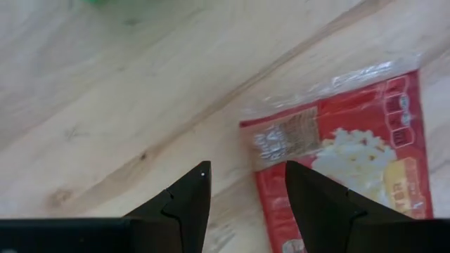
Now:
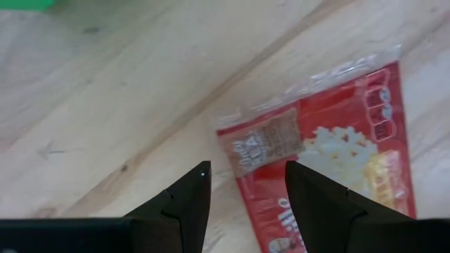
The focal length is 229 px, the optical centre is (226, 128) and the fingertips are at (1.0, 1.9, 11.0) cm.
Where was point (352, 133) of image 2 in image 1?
[371, 137]
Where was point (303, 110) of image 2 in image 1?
[323, 110]
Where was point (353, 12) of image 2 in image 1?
[376, 21]
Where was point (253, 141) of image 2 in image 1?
[274, 136]
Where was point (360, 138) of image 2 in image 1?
[378, 142]
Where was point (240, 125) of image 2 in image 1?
[263, 118]
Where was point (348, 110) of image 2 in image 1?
[367, 114]
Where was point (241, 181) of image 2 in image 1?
[259, 176]
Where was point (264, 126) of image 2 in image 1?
[285, 122]
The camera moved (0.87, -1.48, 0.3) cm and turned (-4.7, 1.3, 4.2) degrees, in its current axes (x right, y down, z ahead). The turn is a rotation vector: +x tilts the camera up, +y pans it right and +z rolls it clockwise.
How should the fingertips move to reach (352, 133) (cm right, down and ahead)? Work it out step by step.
Same point in image 1: (371, 137)
Lens distortion: small
With the camera's turn undone = (371, 137) rotated by (4.7, -1.3, -4.2) degrees = (364, 108)
Disparity in y = 108 - 133 = -25 px
Pixels from centre = 108 - 128 = -20 px
Depth = (focal length · move down - pixels from centre · move ahead) / disparity = (229 · (-1.48) - (-20) · 0.3) / (-25) = (-338.92 - (-6)) / (-25) = -332.92 / (-25) = 13.3 cm
Right of the camera = (x - centre x) · depth / focal length = (352 - 226) · 13.3 / 229 = 7.3 cm
Down from the camera = (y - centre y) · depth / focal length = (133 - 128) · 13.3 / 229 = 0.3 cm
Offset = (right, down, depth) - fingertips = (7.3, 0.3, 13.3) - (1.0, 1.9, 11.0) = (6.3, -1.6, 2.3) cm
Between the fingers? no
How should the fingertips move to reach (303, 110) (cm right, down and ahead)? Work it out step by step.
Same point in image 1: (323, 110)
Lens distortion: small
With the camera's turn undone = (323, 110) rotated by (4.7, -1.3, -4.2) degrees = (316, 84)
Disparity in y = 84 - 110 = -26 px
Pixels from centre = 84 - 128 = -44 px
Depth = (focal length · move down - pixels from centre · move ahead) / disparity = (229 · (-1.48) - (-44) · 0.3) / (-26) = (-338.92 - (-13.2)) / (-26) = -325.72 / (-26) = 12.5 cm
Right of the camera = (x - centre x) · depth / focal length = (303 - 226) · 12.5 / 229 = 4.2 cm
Down from the camera = (y - centre y) · depth / focal length = (110 - 128) · 12.5 / 229 = -1.0 cm
Offset = (right, down, depth) - fingertips = (4.2, -1.0, 12.5) - (1.0, 1.9, 11.0) = (3.2, -2.9, 1.5) cm
Between the fingers? no
